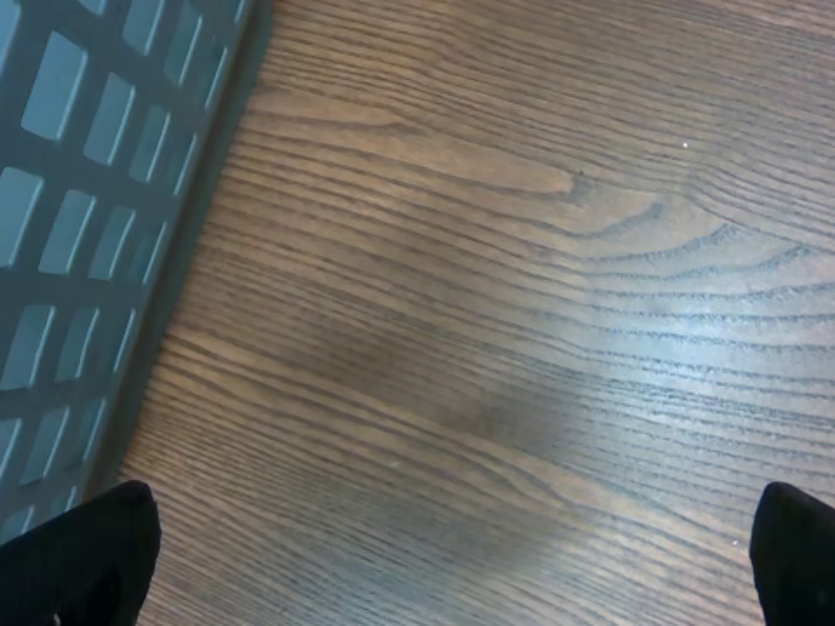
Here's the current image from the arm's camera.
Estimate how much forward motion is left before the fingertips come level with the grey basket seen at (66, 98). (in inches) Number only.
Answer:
3.6
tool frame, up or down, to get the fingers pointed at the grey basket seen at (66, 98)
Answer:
up
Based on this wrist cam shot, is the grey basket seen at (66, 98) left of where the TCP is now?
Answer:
Yep.
